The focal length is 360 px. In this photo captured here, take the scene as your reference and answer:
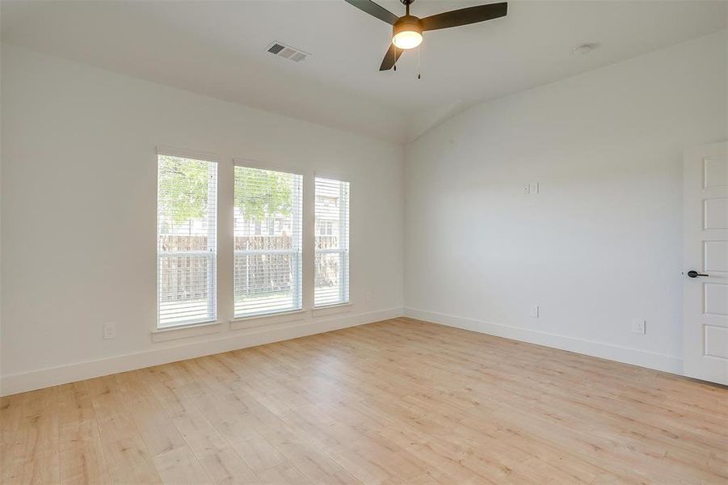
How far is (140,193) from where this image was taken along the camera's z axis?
3.63m

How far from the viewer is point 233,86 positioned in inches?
158

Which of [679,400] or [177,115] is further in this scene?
[177,115]

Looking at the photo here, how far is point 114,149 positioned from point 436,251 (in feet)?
14.1

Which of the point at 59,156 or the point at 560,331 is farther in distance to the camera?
the point at 560,331

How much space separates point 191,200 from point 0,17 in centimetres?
194

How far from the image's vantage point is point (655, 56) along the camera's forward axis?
12.0 feet

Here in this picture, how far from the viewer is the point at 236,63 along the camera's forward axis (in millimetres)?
3758

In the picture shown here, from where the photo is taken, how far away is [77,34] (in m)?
3.05

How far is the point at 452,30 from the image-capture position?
3.26 m

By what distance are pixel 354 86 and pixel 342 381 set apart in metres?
3.40

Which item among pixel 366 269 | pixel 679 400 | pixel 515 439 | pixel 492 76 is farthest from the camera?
pixel 366 269

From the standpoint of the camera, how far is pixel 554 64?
154 inches

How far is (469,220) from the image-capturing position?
526cm

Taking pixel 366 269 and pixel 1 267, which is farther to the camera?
pixel 366 269

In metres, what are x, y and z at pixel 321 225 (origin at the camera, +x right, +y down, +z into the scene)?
(-0.60, -0.23, 5.14)

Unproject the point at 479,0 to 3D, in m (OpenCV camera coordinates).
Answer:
(0.91, -1.91, 2.87)

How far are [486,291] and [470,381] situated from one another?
6.45 feet

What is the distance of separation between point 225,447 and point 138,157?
2.88 meters

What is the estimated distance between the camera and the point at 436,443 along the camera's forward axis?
2299mm

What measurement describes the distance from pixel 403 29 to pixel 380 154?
3.25 meters

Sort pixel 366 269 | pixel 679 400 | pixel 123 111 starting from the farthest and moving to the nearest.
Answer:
pixel 366 269, pixel 123 111, pixel 679 400

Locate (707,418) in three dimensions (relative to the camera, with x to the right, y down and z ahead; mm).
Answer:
(2491, 1275, 2633)
